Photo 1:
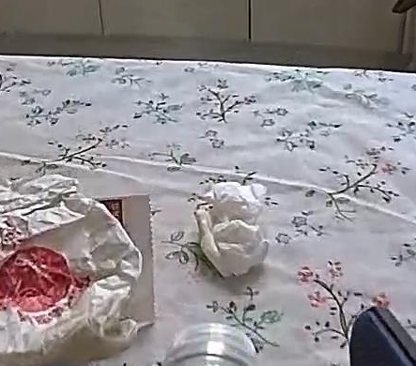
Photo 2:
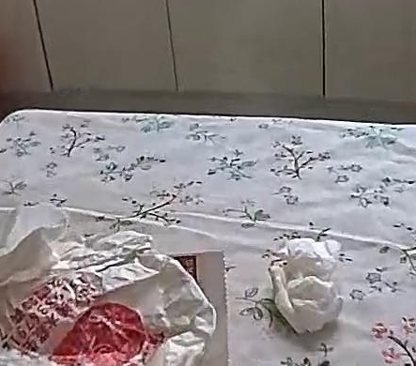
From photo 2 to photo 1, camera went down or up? down
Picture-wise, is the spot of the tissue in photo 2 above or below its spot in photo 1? below
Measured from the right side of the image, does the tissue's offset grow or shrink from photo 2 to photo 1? grow
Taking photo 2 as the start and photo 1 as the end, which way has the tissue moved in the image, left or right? left
